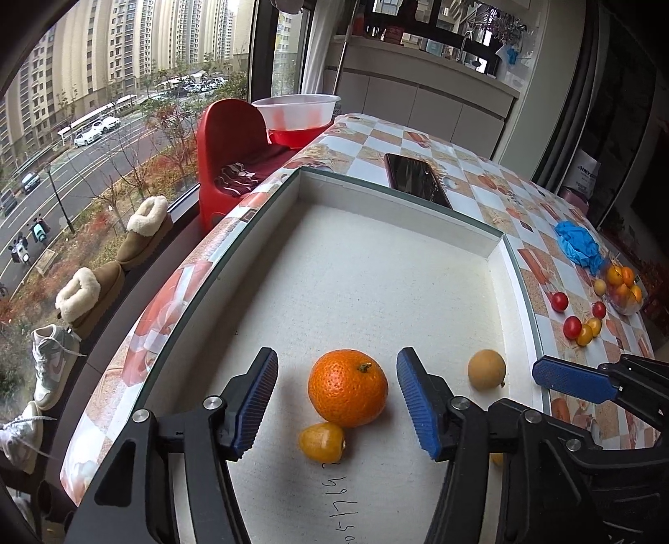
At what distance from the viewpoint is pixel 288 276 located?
6.99 inches

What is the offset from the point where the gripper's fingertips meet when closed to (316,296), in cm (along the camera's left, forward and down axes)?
(1.4, 4.0, -2.8)

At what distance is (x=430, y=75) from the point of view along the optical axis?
1.035 meters

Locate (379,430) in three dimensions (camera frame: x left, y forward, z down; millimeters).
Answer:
(-22, 120, 76)

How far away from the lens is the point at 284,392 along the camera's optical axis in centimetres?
12.6

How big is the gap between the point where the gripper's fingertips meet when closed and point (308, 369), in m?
0.021

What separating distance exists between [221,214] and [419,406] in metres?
0.830

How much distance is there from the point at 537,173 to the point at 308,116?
1.390 m

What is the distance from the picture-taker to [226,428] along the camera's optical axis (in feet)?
0.221

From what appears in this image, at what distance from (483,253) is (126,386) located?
0.315 meters

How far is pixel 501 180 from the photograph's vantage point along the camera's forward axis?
437mm

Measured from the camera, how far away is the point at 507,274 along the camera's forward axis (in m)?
0.192

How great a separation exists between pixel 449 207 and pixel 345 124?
0.311 m

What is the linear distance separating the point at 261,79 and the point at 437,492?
1.412m

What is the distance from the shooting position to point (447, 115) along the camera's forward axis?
1196mm

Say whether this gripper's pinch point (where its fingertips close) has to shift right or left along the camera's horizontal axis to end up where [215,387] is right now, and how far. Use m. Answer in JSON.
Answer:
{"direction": "left", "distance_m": 0.066}

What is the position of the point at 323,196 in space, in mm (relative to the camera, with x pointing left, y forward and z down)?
(13, 235, -86)

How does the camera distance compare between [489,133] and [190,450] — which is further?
[489,133]

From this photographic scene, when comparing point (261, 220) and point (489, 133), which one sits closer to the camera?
point (261, 220)

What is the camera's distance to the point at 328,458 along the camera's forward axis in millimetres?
95

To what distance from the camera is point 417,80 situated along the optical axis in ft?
3.552

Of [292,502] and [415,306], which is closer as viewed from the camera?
[292,502]

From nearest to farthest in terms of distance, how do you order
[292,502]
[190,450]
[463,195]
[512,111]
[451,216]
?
1. [190,450]
2. [292,502]
3. [451,216]
4. [463,195]
5. [512,111]

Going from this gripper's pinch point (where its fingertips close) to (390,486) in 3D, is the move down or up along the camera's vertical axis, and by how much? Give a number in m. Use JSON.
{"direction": "down", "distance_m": 0.066}

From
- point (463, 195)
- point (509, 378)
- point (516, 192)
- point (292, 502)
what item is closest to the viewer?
point (292, 502)

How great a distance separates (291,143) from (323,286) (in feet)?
3.290

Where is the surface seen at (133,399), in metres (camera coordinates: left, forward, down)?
(0.116, 0.102, 0.064)
